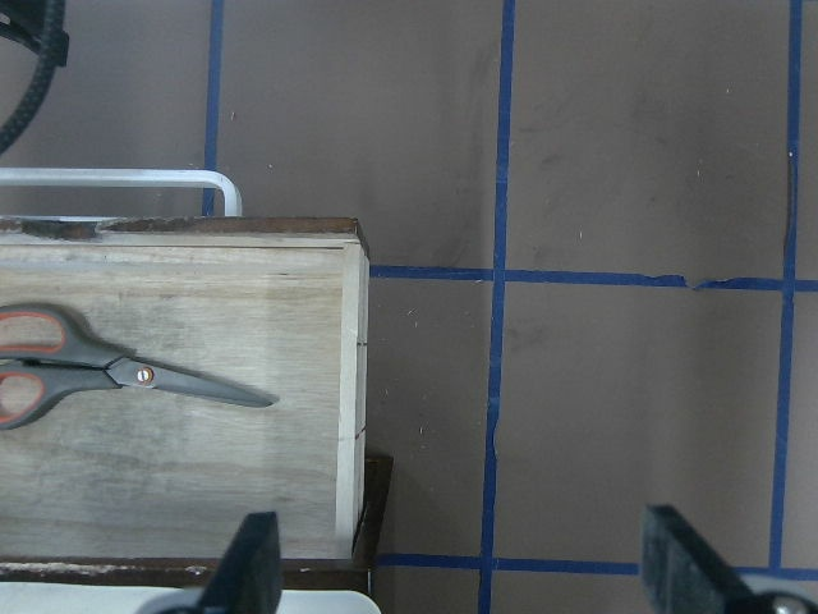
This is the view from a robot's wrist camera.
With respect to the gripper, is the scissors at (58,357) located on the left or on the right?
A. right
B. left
B

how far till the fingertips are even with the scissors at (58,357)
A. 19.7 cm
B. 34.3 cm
A

